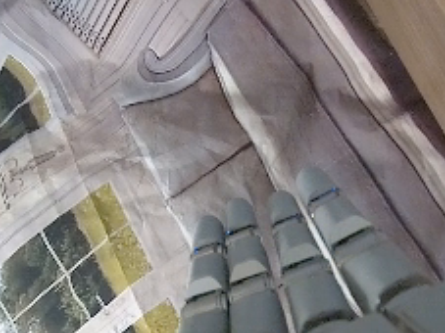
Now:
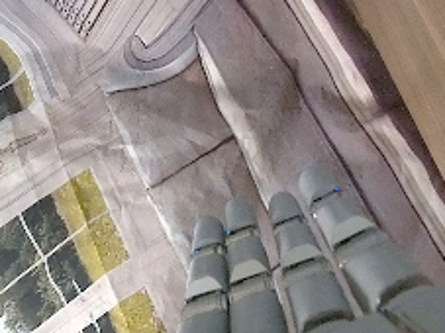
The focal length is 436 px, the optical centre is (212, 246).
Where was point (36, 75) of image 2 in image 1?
[51, 93]
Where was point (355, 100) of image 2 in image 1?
[373, 100]
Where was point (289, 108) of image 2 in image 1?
[306, 112]
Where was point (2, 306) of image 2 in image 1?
[27, 323]
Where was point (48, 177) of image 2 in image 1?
[68, 193]
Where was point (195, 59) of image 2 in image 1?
[209, 68]
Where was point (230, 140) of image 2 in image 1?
[248, 146]
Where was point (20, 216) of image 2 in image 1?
[42, 233]
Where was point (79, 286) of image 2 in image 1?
[103, 300]
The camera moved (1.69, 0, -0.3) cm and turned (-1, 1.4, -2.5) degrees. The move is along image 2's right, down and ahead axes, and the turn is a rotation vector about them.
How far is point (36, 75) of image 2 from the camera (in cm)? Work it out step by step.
Same point in image 1: (51, 93)
Lens distortion: small, but non-square pixels can throw off triangulation
Estimated depth ≈ 77.3 cm
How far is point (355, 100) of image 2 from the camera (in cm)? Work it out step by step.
Same point in image 1: (373, 100)
Lens distortion: small, but non-square pixels can throw off triangulation
Estimated depth ≈ 60.7 cm
